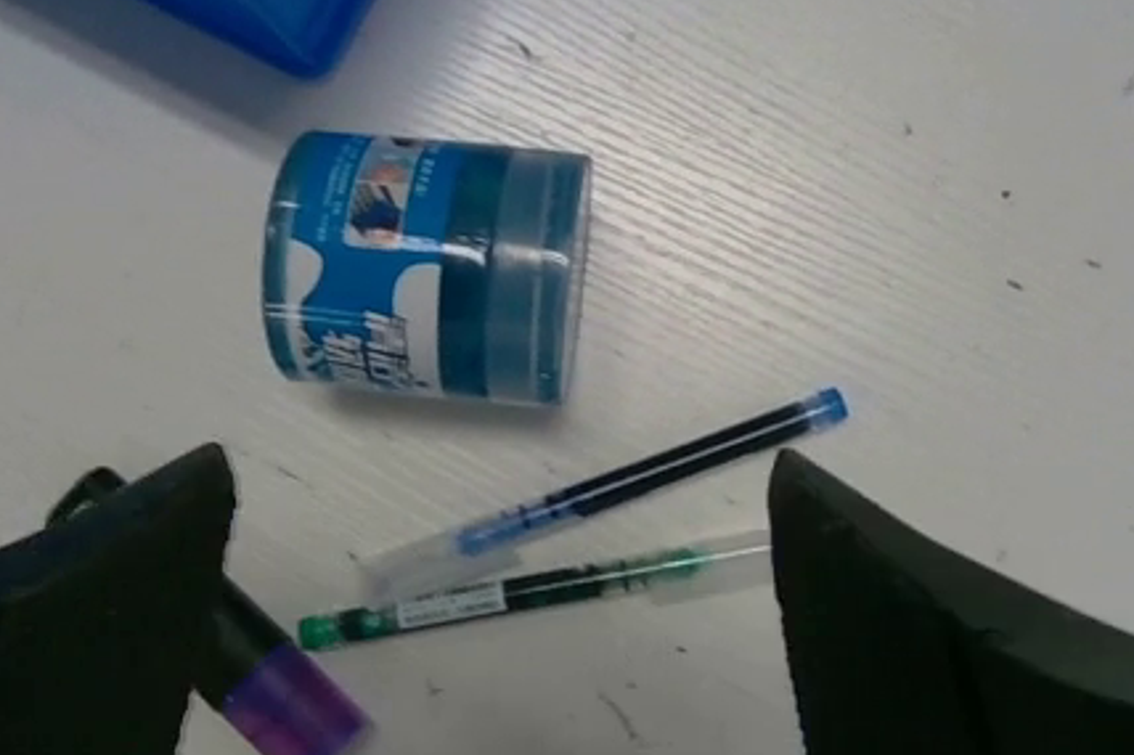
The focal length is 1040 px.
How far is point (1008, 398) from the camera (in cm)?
28.2
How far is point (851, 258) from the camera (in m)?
0.287
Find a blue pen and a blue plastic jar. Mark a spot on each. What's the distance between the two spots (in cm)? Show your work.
Blue pen: at (478, 549), depth: about 28.8 cm
Blue plastic jar: at (425, 260), depth: about 23.1 cm
Offset across the image: about 7.5 cm
Depth offset = 28.8 - 23.1 = 5.7 cm
Distance = sqrt(offset across the image^2 + depth offset^2) = sqrt(7.5^2 + 5.7^2) = 9.4 cm
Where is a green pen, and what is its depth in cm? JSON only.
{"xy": [578, 584], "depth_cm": 28.5}
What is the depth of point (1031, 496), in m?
0.281
